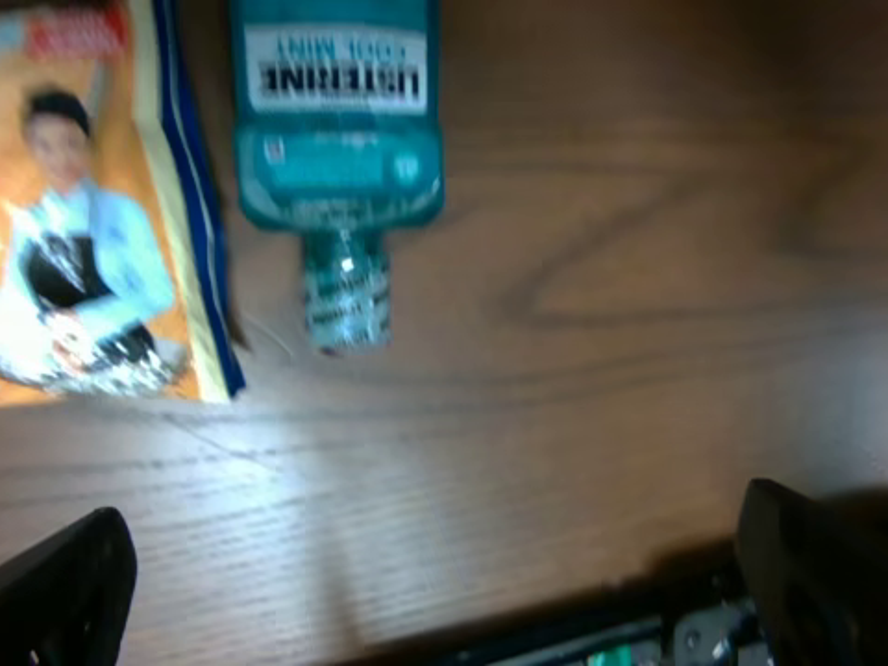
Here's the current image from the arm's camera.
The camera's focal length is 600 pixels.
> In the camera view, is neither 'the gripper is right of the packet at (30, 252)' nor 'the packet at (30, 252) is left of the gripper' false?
yes
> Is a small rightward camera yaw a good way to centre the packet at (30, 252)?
no
